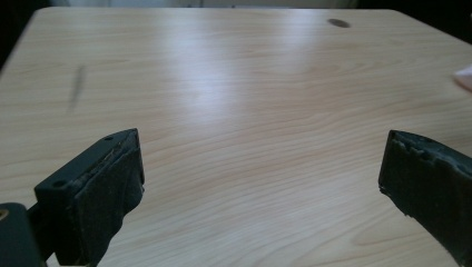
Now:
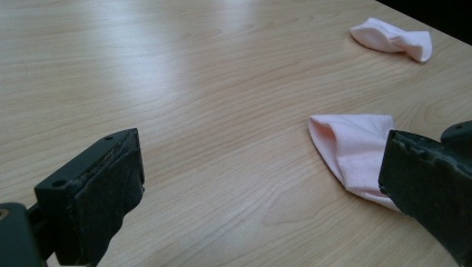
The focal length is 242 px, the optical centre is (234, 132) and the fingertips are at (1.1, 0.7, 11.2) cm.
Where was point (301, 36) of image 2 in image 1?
[406, 76]
